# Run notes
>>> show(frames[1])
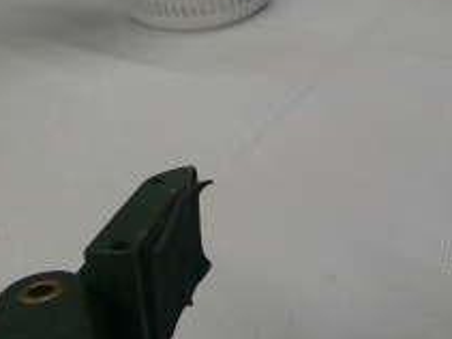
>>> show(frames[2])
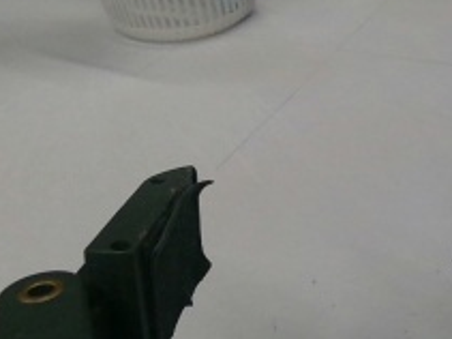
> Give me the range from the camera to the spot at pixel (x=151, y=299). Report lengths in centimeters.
7.5
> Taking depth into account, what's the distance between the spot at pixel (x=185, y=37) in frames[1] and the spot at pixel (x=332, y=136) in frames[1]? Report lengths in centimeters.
16.9
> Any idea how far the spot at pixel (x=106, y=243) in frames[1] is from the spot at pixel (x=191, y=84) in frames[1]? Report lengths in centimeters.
23.2
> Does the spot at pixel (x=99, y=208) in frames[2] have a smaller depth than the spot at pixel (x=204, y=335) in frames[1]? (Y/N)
N
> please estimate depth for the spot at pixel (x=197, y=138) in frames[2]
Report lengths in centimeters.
25.9
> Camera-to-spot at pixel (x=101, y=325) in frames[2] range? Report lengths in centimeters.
7.3
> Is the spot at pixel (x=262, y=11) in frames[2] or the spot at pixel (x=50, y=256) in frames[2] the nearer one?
spot at pixel (x=50, y=256) in frames[2]
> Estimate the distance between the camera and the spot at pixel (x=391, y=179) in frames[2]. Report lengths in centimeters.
20.2
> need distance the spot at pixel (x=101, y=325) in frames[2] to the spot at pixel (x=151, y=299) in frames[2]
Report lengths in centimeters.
0.8
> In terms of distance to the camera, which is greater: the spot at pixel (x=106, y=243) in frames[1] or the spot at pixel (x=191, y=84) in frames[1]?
spot at pixel (x=191, y=84) in frames[1]
